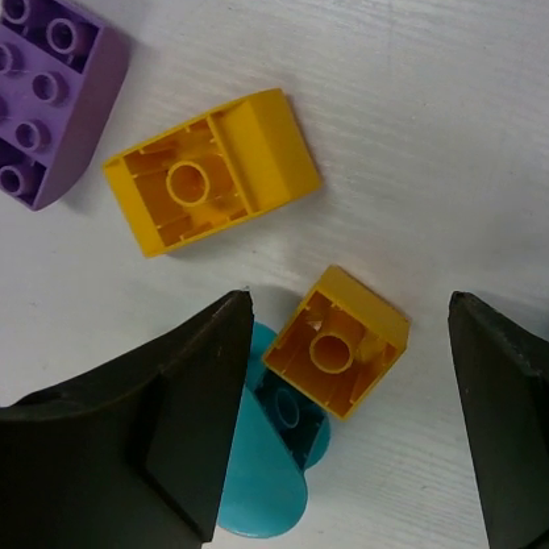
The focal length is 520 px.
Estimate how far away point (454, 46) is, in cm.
14.4
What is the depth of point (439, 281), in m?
0.161
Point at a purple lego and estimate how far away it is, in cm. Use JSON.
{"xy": [55, 62], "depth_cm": 14.7}
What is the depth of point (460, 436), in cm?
17.3
